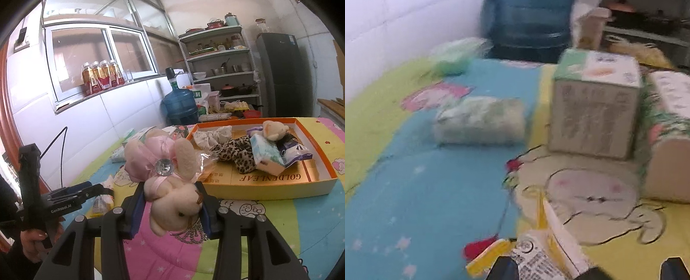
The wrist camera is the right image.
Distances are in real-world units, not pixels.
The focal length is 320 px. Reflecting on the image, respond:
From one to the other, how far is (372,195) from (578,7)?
126.5 centimetres

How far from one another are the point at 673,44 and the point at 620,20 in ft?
1.283

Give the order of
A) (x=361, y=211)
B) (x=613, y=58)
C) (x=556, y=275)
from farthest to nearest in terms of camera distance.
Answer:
(x=613, y=58) → (x=361, y=211) → (x=556, y=275)

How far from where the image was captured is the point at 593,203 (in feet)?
0.674

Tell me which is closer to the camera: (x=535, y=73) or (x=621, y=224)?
(x=621, y=224)

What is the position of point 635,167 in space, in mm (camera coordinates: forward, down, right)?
(235, 21, 92)

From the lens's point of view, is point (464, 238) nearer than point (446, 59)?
Yes

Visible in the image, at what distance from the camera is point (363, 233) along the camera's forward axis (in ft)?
0.612

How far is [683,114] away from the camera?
196mm

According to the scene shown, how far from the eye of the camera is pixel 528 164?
9.61 inches

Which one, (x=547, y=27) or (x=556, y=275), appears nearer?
(x=556, y=275)

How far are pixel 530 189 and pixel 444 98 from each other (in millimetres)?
185

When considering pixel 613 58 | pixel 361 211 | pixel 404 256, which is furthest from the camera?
pixel 613 58

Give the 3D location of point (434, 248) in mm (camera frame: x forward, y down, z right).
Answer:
(178, 62, -52)

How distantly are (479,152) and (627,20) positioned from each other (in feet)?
6.209

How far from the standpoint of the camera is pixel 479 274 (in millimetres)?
151

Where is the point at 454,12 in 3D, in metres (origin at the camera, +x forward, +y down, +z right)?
(0.709, -0.304, -0.162)

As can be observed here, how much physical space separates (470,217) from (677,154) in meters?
0.138

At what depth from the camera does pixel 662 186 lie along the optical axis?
0.197 m

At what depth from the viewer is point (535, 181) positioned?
0.229 metres

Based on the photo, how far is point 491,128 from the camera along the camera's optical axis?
0.261 m

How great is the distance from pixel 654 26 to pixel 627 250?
2.001 metres

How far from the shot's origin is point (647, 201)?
20.6cm
